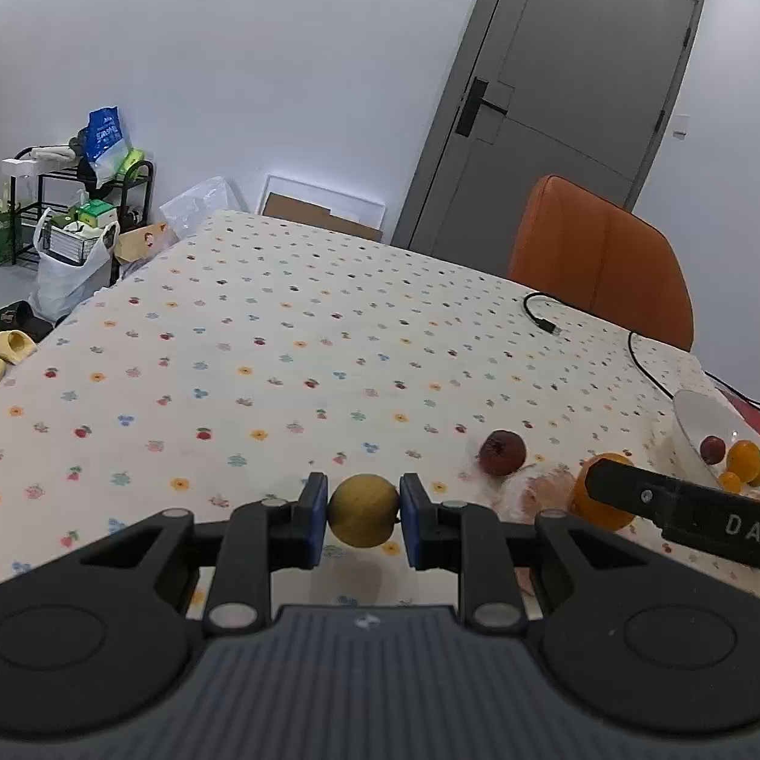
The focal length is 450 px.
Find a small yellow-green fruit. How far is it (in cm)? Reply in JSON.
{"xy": [362, 512], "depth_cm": 12.8}
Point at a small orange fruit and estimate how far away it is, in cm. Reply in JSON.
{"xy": [745, 460], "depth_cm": 29.0}
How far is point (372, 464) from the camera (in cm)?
21.5
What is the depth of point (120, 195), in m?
1.469
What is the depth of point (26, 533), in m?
0.124
